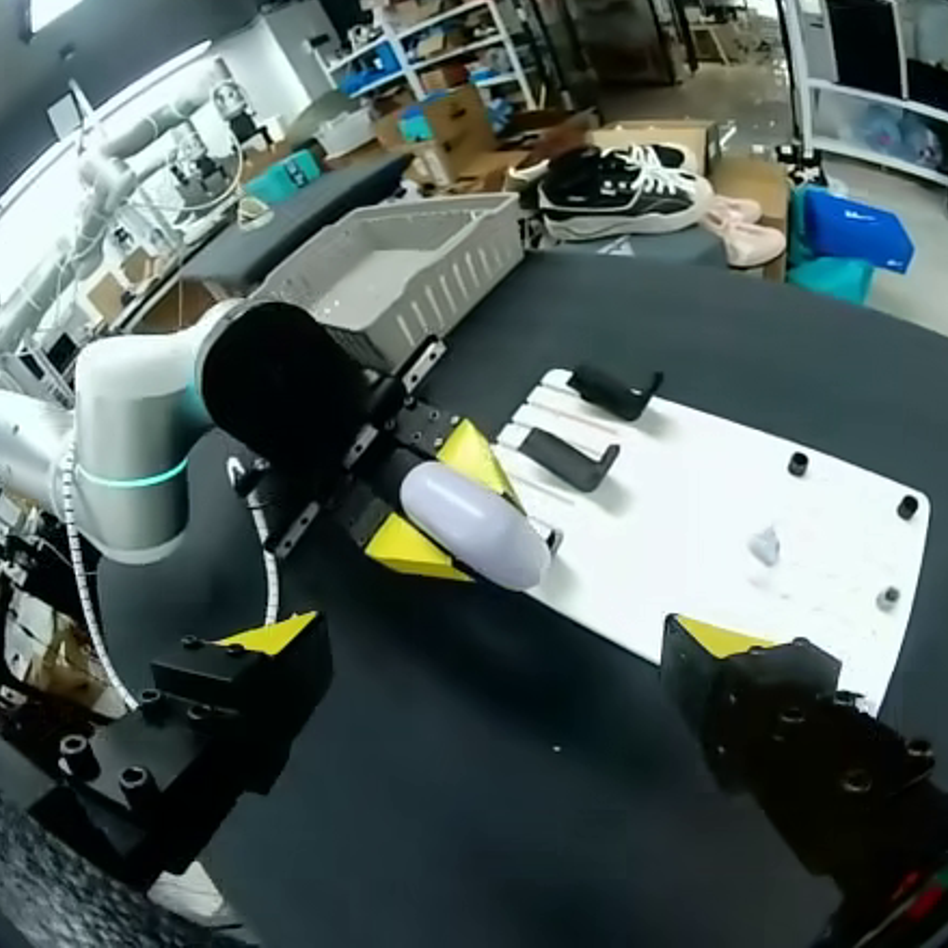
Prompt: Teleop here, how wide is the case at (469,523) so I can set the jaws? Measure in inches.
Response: 0.9 in.

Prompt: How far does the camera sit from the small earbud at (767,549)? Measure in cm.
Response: 18.9 cm.

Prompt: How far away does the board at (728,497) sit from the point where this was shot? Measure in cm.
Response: 24.4 cm.

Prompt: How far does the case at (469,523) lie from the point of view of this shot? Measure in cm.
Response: 13.5 cm.

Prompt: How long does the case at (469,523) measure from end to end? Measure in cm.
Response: 5.5 cm.

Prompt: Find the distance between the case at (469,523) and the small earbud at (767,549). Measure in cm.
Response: 15.1 cm.

